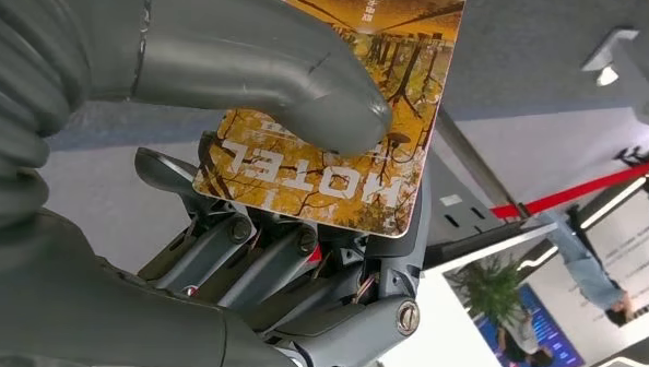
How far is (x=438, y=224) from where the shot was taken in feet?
3.798

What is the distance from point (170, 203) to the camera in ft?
7.315

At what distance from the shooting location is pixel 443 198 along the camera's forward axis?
48.63 inches

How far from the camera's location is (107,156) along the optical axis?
181.7cm
